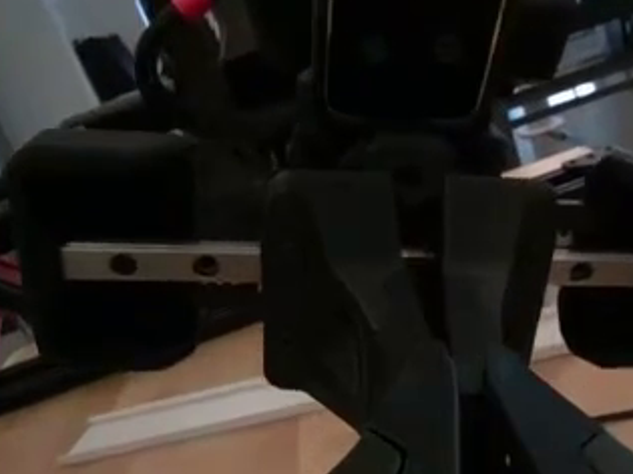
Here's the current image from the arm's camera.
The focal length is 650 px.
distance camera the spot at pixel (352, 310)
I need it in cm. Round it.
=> Roughly 15 centimetres
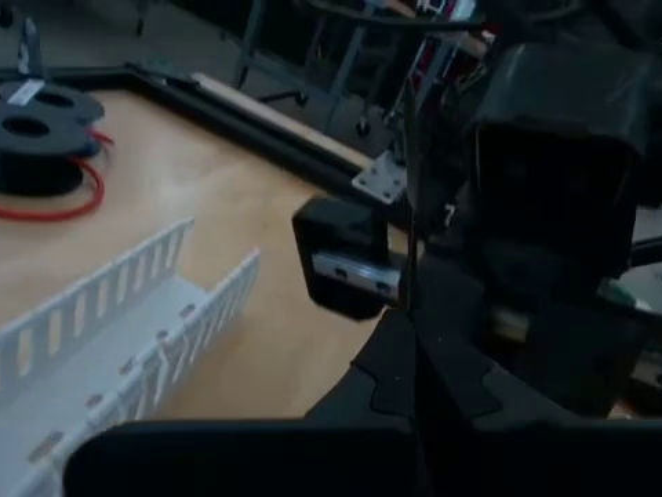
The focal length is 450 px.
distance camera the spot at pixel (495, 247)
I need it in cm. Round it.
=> Roughly 15 centimetres
